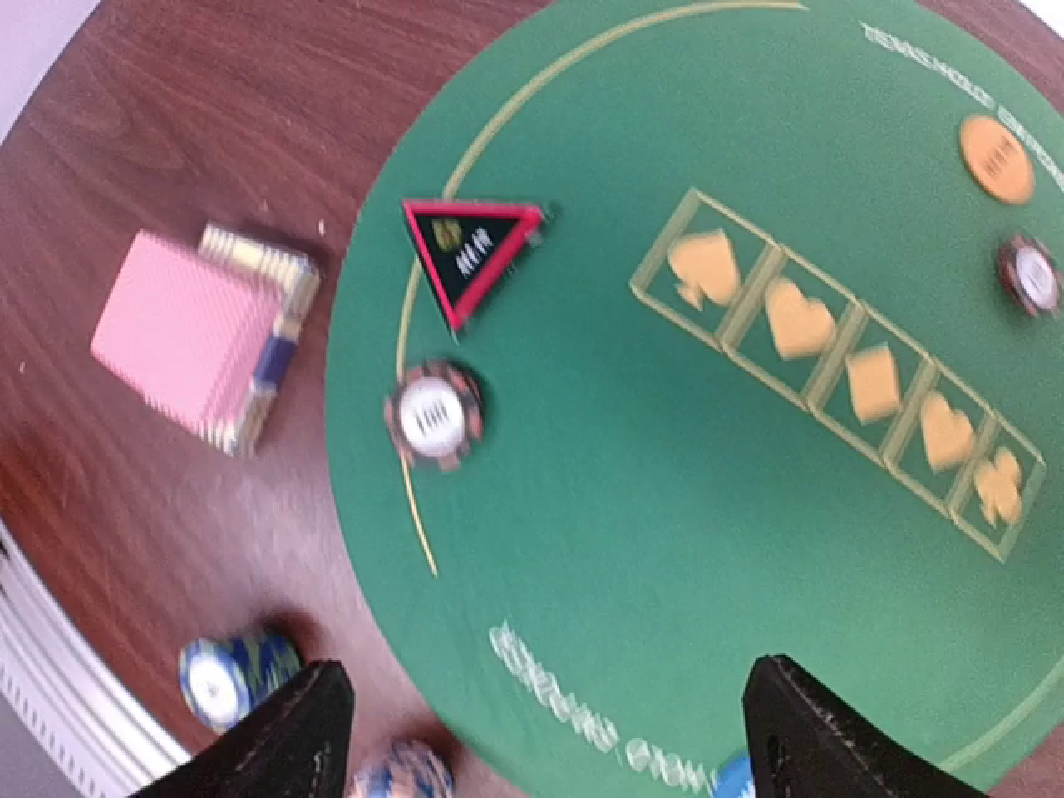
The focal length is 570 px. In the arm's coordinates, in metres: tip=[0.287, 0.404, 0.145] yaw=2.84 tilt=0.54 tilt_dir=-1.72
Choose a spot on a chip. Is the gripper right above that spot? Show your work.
Chip: at (434, 411)
Spot straight below the gripper: (579, 568)
Offset right in the image ~ -0.056 m
Offset up in the image ~ 0.064 m
Image right, in the arm's axes = (cos(yaw), sin(yaw)) = (cos(2.84), sin(2.84)) = (-0.955, 0.297)
Image up, in the arm's axes = (-sin(yaw), cos(yaw)) = (-0.297, -0.955)
Move = offset right * image right + offset up * image up = -0.056 * (-0.955, 0.297) + 0.064 * (-0.297, -0.955) = (0.034, -0.078) m
New position = tip + move = (0.287, 0.404) + (0.034, -0.078) = (0.321, 0.326) m
Distance to move = sqrt(0.034**2 + (-0.078)**2) = 0.085 m
Lined up (within 0.02 m)? 0.085 >= 0.02, so no
